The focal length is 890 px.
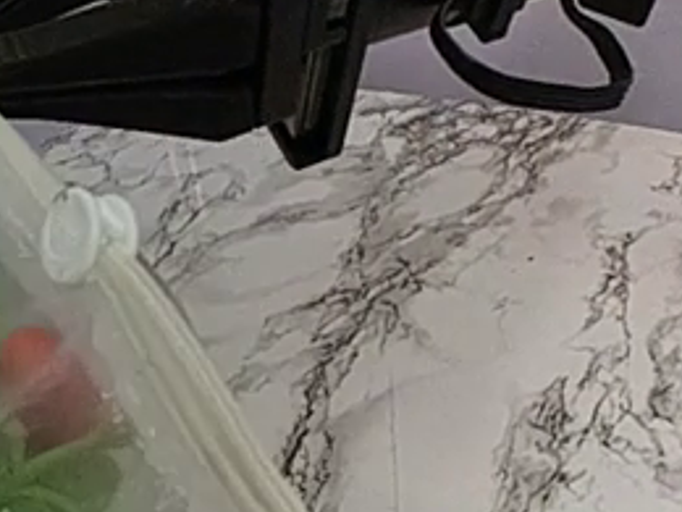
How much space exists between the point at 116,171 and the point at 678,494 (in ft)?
1.580

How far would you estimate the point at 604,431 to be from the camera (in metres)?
0.393

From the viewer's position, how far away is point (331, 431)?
0.410 m

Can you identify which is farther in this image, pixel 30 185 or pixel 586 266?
pixel 586 266

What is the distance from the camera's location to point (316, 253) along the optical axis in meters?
0.542

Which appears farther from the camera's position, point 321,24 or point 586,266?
point 586,266

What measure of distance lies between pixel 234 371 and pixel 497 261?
0.169 meters

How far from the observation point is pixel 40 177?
0.157 meters

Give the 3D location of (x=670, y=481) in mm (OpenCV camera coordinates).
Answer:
(146, 95, 362)

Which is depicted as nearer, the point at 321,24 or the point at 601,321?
the point at 321,24

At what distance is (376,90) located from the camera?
0.773 m

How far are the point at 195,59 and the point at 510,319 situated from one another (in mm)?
330

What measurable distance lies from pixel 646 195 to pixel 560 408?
0.707 ft

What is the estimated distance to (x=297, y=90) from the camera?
19.0 centimetres

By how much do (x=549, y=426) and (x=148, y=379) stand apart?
0.292m

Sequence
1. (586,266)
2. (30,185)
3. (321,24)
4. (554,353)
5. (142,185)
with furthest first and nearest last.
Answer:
(142,185), (586,266), (554,353), (321,24), (30,185)

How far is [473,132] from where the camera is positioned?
663 mm

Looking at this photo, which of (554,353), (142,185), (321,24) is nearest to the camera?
(321,24)

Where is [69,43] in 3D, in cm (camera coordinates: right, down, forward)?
(-5.2, -4.2, 16.3)

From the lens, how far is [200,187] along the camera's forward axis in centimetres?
63.4

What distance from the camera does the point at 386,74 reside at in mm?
759

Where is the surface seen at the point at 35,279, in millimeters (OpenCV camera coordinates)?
(-54, 4, 150)

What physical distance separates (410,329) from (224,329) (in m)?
0.103
